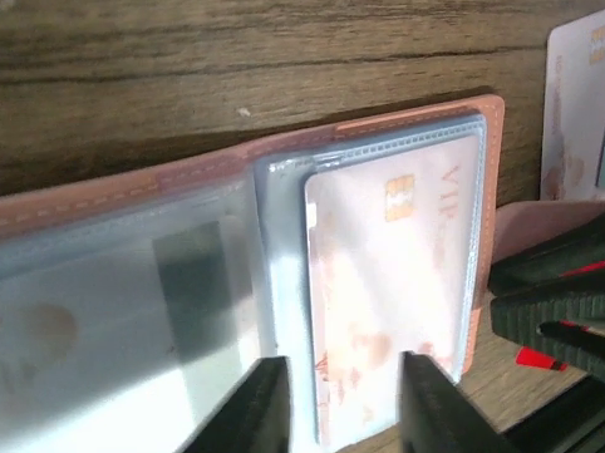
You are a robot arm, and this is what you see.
Question: Find the distance between the card holder @ (375, 132) and the camera.
Answer: Roughly 0.117 m from the viewpoint.

Question: Estimate the camera's range to the spot at pixel (23, 28).
Answer: The camera is 0.080 m from the spot at pixel (23, 28).

Question: Compared with the spot at pixel (25, 112), is the spot at pixel (330, 221) closer to the camera? Yes or no?
Answer: no

